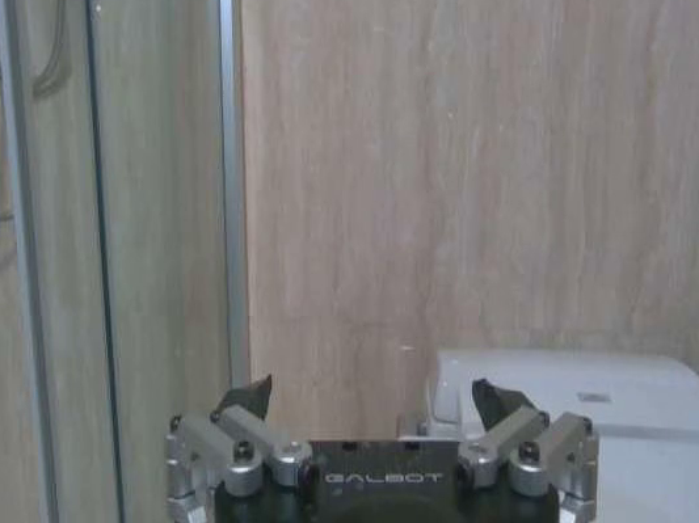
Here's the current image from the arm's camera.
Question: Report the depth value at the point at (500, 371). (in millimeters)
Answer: 702 mm.

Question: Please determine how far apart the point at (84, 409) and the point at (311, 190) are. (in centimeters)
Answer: 62.6 cm.

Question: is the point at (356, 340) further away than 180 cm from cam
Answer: No.

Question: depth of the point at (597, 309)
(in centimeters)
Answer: 82.3 cm.

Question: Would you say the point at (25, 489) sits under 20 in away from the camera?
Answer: No.

